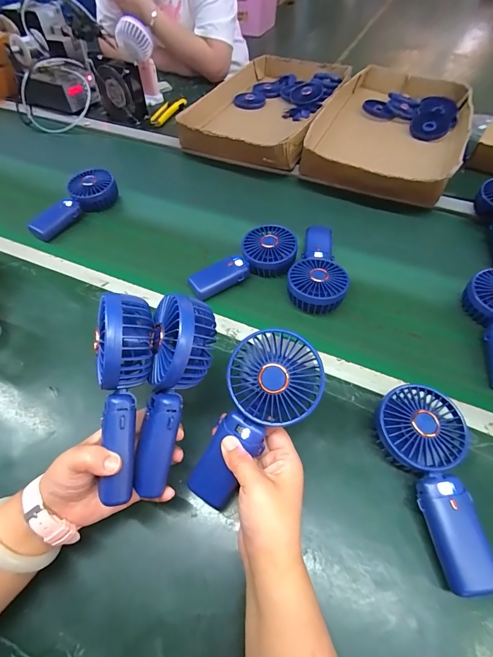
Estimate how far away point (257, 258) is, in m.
0.505
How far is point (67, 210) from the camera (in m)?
0.606
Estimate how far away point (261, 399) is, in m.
0.289
